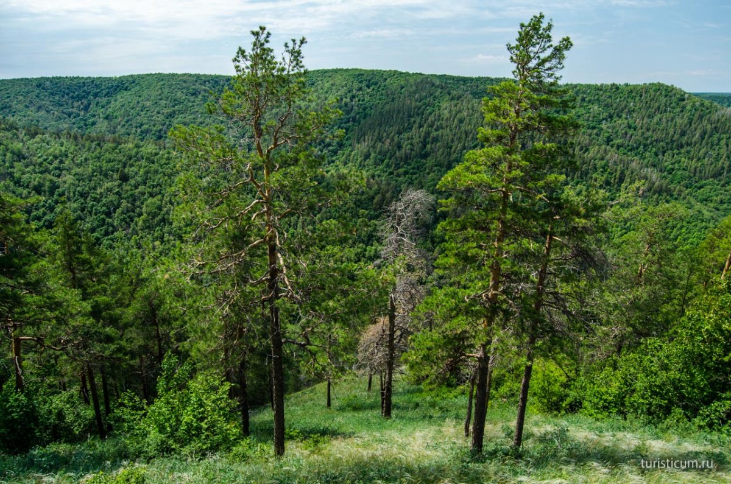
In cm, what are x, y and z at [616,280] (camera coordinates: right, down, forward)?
(1440, 221, 2300)

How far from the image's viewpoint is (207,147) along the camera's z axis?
381 inches

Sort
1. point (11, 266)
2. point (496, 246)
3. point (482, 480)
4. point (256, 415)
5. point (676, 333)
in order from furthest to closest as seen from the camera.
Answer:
point (256, 415) → point (676, 333) → point (11, 266) → point (496, 246) → point (482, 480)

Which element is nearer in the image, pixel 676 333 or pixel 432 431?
pixel 432 431

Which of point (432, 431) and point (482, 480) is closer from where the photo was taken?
point (482, 480)

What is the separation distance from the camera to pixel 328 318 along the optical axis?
10477 mm

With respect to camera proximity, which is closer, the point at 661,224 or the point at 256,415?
the point at 661,224

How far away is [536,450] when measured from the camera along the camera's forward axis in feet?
38.3

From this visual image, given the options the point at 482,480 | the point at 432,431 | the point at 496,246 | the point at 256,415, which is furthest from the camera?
the point at 256,415

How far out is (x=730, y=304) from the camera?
14.2 m

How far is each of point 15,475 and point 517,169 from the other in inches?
535

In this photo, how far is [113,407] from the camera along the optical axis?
24328mm

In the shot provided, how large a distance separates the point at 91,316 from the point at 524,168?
20.2m

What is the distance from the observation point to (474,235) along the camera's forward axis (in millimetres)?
10781

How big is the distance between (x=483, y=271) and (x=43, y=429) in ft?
55.4

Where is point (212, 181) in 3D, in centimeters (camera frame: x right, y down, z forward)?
(-385, -153, 1005)

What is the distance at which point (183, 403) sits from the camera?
12.3 meters

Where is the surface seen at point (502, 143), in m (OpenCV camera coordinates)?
(3.70, -2.66, 10.84)

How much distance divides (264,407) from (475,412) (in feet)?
92.4

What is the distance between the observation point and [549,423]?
17.8 metres

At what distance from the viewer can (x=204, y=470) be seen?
8234mm

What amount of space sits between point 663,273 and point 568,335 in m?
17.1

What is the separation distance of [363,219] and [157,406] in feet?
28.3
